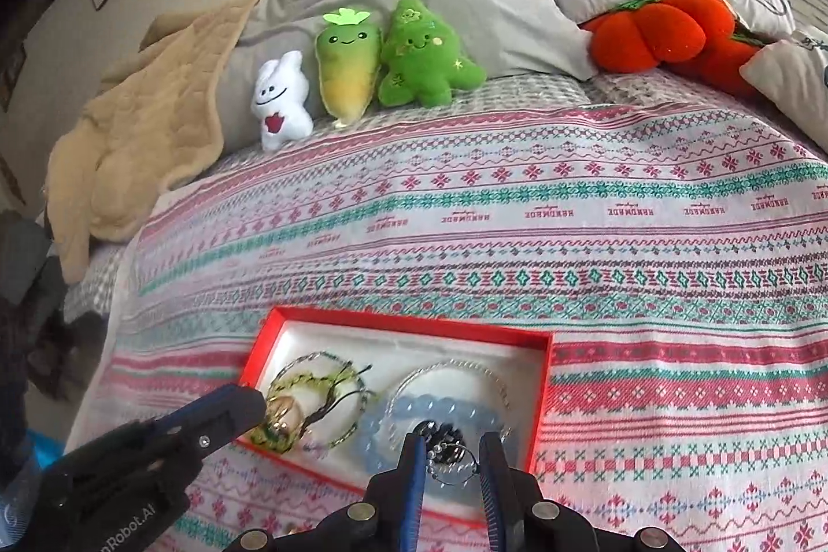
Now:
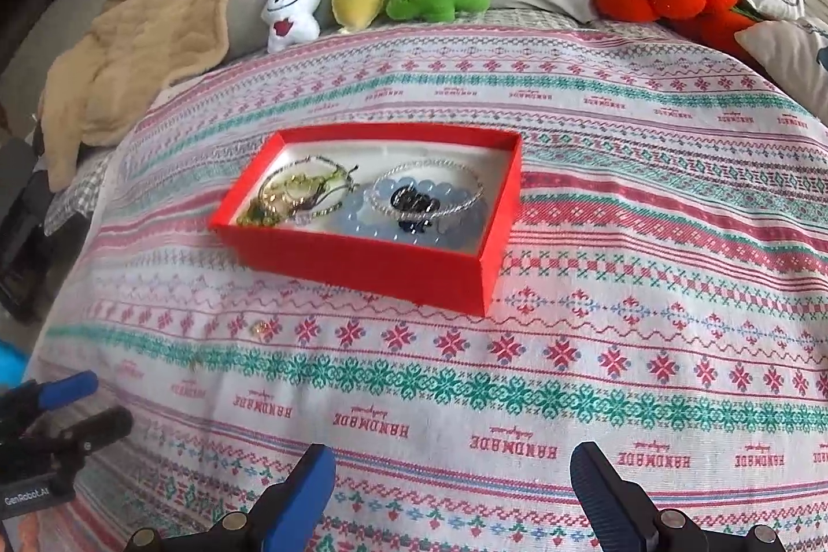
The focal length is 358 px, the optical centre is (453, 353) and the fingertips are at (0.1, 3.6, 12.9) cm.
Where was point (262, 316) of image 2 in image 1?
[295, 519]
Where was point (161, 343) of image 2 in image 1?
[197, 523]
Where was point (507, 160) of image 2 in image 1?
[540, 365]
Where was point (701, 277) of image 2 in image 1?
[742, 445]
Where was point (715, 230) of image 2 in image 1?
[758, 372]
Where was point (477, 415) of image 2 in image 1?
out of view
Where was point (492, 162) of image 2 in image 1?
[521, 365]
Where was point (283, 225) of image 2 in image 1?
[297, 453]
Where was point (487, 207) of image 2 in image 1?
[517, 441]
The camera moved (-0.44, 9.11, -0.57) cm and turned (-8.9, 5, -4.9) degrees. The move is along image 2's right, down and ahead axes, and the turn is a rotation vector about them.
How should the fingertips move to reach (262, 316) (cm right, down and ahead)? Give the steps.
In image 1: (295, 519)
Lens distortion: too large to triangulate
Depth: about 20.9 cm
Right of the camera: about -12.5 cm
Down from the camera: about -2.4 cm
Offset = (right, down, depth) - fingertips = (-12.5, -2.4, 20.9) - (0.1, 3.6, 12.9) = (-12.6, -6.0, 8.0) cm
Between the fingers? no
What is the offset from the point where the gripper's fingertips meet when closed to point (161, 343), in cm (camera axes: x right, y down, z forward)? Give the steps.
In image 1: (197, 523)
Lens distortion: too large to triangulate
Depth: about 20.5 cm
Right of the camera: about -22.3 cm
Down from the camera: about -0.8 cm
Offset = (right, down, depth) - fingertips = (-22.3, -0.8, 20.5) - (0.1, 3.6, 12.9) = (-22.4, -4.4, 7.6) cm
Between the fingers? no
